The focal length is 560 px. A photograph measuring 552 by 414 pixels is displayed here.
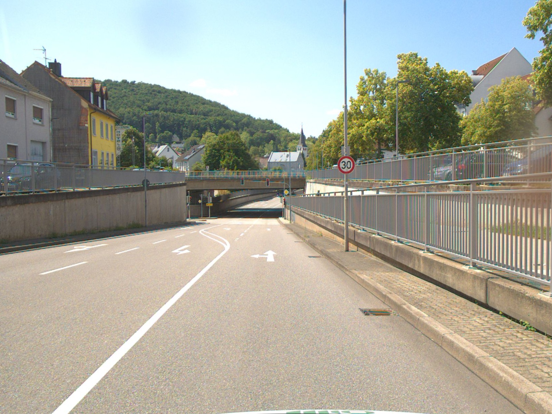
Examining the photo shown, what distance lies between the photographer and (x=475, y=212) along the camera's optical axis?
824 centimetres

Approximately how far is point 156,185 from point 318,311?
136ft

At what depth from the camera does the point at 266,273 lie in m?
13.5

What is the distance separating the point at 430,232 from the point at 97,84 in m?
56.9

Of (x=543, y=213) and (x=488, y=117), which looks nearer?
(x=543, y=213)

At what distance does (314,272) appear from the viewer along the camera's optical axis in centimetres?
1374

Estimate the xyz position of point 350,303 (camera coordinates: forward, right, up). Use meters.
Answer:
(9.19, 1.23, -1.52)

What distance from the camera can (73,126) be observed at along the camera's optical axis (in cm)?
5645

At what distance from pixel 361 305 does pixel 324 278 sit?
365 cm

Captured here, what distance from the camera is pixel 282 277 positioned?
501 inches

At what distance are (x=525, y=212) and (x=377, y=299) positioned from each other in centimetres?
348

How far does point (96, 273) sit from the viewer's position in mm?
13060

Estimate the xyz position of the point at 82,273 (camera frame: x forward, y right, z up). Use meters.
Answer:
(13.20, -4.49, -1.48)

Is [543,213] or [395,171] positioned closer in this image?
[543,213]

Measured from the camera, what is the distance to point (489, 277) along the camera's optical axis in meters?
7.57

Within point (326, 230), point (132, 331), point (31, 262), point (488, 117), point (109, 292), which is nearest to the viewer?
point (132, 331)

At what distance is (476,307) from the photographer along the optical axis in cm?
768

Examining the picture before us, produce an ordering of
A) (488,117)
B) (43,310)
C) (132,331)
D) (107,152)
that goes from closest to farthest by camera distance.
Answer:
(132,331)
(43,310)
(488,117)
(107,152)

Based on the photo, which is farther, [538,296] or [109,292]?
[109,292]

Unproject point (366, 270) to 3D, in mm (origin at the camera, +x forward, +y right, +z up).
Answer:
(12787, 2086, -1400)

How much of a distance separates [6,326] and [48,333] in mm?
672

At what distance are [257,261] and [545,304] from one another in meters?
11.4

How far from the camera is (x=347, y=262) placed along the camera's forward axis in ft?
48.4
